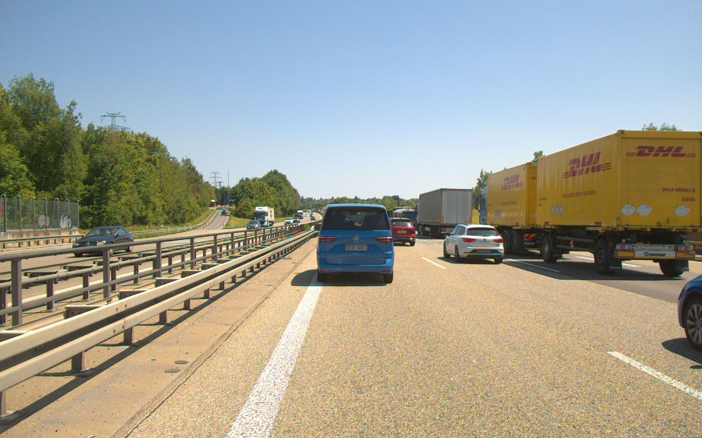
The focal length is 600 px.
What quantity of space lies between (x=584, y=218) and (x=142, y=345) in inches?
640

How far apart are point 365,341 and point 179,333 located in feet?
7.88

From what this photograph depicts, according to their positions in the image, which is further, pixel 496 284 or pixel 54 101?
pixel 54 101

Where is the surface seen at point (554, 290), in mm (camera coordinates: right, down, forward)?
(4624, 1559, 13656)

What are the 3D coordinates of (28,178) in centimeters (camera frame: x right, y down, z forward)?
(-2862, -340, 5397)

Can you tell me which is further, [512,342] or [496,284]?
[496,284]

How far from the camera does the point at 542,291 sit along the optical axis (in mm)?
13503

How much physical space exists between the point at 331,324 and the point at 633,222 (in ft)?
38.2

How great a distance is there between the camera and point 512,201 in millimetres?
28403

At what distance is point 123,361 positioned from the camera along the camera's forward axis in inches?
246

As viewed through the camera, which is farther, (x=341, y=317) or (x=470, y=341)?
(x=341, y=317)

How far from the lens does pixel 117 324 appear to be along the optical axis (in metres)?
5.56

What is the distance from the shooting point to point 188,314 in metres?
9.35

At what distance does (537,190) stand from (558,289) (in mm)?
12583

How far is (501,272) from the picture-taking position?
60.4 feet

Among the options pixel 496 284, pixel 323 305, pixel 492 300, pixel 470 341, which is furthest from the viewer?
pixel 496 284

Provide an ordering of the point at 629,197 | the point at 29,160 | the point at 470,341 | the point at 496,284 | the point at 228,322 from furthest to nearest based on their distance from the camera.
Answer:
1. the point at 29,160
2. the point at 629,197
3. the point at 496,284
4. the point at 228,322
5. the point at 470,341

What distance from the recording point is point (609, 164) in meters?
17.7

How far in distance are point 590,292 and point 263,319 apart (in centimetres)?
777

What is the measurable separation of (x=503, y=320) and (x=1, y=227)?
4925cm

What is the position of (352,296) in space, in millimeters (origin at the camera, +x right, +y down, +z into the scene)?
(28, 1498, 12278)

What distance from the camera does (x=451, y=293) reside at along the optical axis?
42.2ft

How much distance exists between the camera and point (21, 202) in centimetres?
4535
